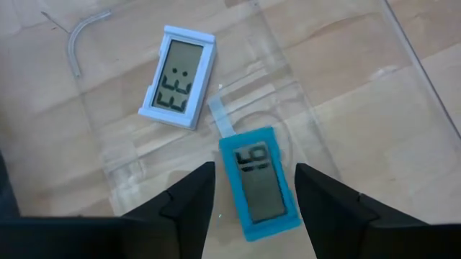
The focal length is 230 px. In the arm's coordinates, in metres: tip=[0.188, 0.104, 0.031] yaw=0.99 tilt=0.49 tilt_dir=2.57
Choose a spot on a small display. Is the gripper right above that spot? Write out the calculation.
Small display: at (184, 52)
Where the gripper would land: (248, 170)
Gap right in the picture ≈ -0.042 m
Gap up in the picture ≈ 0.074 m
Picture right, in the arm's axes = (cos(yaw), sin(yaw)) = (cos(0.99), sin(0.99)) = (0.549, 0.836)
Picture up, in the arm's axes = (-sin(yaw), cos(yaw)) = (-0.836, 0.549)
Move = gap right × picture right + gap up × picture up = -0.042 × (0.549, 0.836) + 0.074 × (-0.836, 0.549) = (-0.085, 0.006) m
New position = tip + move = (0.188, 0.104) + (-0.085, 0.006) = (0.103, 0.110) m
Length of the move = √((-0.085)² + 0.006²) = 0.085 m
Lined up (within 0.02 m)? 0.085 ≥ 0.02, so no
